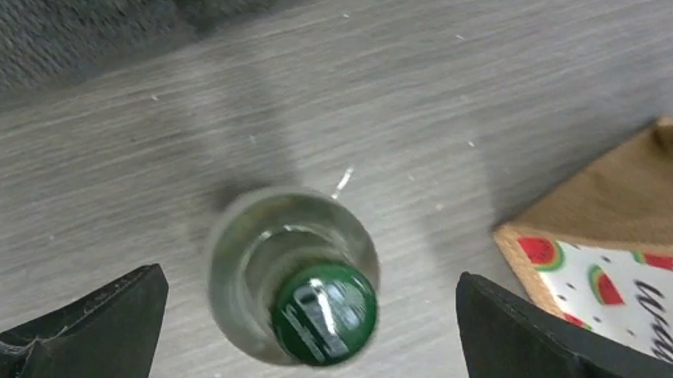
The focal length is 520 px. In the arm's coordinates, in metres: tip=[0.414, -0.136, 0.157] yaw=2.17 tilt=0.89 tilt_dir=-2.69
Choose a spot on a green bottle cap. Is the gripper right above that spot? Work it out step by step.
Green bottle cap: at (324, 311)
Where the gripper would land: (309, 281)
Error right in the image ≈ -0.001 m
Error up in the image ≈ -0.004 m
Image right, in the arm's axes = (cos(yaw), sin(yaw)) = (cos(2.17), sin(2.17)) = (-0.564, 0.826)
Image up, in the arm's axes = (-sin(yaw), cos(yaw)) = (-0.826, -0.564)
Move = error right · image right + error up · image up = -0.001 · (-0.564, 0.826) + (-0.004) · (-0.826, -0.564) = (0.004, 0.001) m
Goal = tip + move = (0.414, -0.136) + (0.004, 0.001) = (0.418, -0.135) m
Length of the move = √(0.004² + 0.001²) = 0.004 m
Lined up (within 0.02 m)? 0.004 < 0.02, so yes
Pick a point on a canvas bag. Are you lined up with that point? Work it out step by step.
Canvas bag: at (626, 252)
Where the gripper would land: (309, 281)
Error right in the image ≈ 0.157 m
Error up in the image ≈ 0.004 m
Image right, in the arm's axes = (cos(yaw), sin(yaw)) = (cos(2.17), sin(2.17)) = (-0.564, 0.826)
Image up, in the arm's axes = (-sin(yaw), cos(yaw)) = (-0.826, -0.564)
Move = error right · image right + error up · image up = 0.157 · (-0.564, 0.826) + 0.004 · (-0.826, -0.564) = (-0.092, 0.127) m
Goal = tip + move = (0.414, -0.136) + (-0.092, 0.127) = (0.322, -0.009) m
Length of the move = √((-0.092)² + 0.127²) = 0.157 m
Lined up (within 0.02 m)? 0.157 ≥ 0.02, so no
